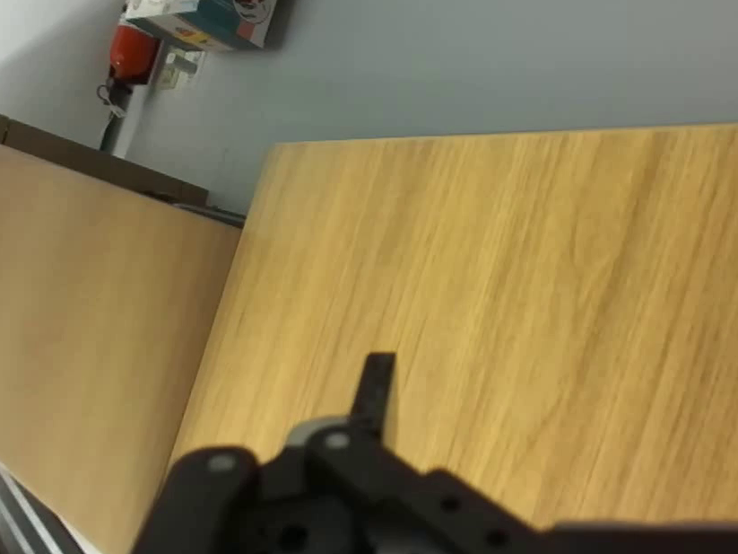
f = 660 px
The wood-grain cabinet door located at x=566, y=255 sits 29.7 centimeters from the camera.
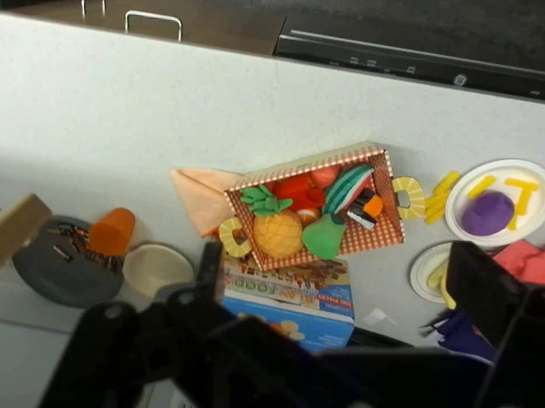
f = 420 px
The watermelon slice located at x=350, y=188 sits 71.6 centimeters from the camera.
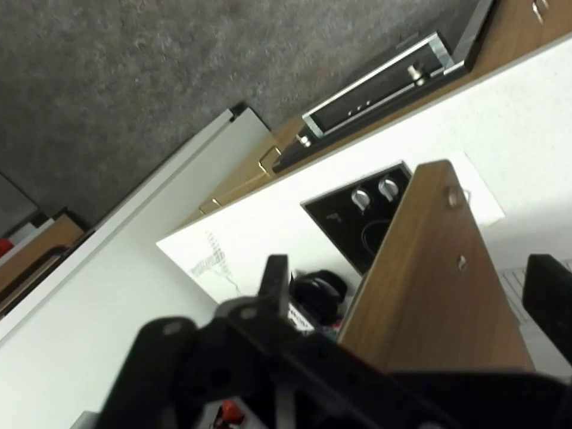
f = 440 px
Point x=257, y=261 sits 134.2 centimeters from the camera.
